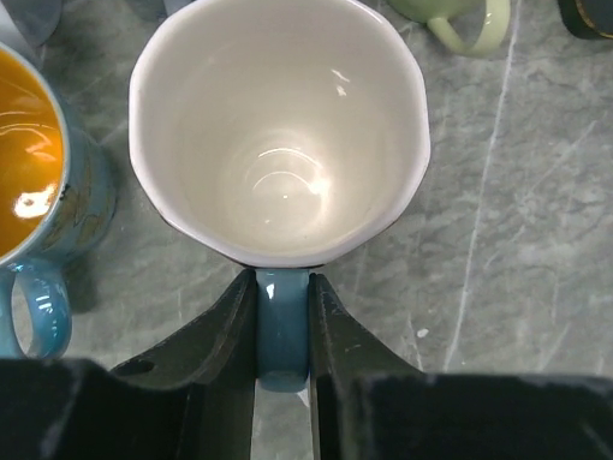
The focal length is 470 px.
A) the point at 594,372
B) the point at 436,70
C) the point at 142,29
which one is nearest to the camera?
the point at 142,29

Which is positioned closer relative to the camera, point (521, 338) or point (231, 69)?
point (231, 69)

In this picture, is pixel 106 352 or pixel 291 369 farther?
pixel 106 352

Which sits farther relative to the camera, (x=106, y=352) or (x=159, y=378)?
(x=106, y=352)

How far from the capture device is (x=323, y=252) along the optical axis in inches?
4.72

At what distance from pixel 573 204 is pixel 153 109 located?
0.331 m

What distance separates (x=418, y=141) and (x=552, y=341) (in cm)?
28.1

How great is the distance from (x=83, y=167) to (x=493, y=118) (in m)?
0.276

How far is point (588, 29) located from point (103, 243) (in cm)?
37.0

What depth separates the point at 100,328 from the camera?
26.4 cm

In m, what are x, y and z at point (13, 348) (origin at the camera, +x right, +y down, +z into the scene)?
(-0.104, 0.042, 0.166)

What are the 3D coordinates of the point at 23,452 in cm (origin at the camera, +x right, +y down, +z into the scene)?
(-1.9, 1.5, 3.1)

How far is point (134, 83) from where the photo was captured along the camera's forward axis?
0.400 feet

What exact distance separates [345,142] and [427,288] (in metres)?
0.189

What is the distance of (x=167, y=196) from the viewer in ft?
0.401

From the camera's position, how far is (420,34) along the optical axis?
1.060 ft

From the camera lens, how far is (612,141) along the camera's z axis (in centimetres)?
36.3

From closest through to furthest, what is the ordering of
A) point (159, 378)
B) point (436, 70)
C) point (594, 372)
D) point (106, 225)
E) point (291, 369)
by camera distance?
point (159, 378)
point (291, 369)
point (106, 225)
point (436, 70)
point (594, 372)

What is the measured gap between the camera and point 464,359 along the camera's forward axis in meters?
0.322

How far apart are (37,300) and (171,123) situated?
0.149 metres

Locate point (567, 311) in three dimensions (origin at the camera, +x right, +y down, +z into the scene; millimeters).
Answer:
(193, 60, 346)

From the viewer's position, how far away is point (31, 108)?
0.231 meters

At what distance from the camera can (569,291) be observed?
0.347 meters
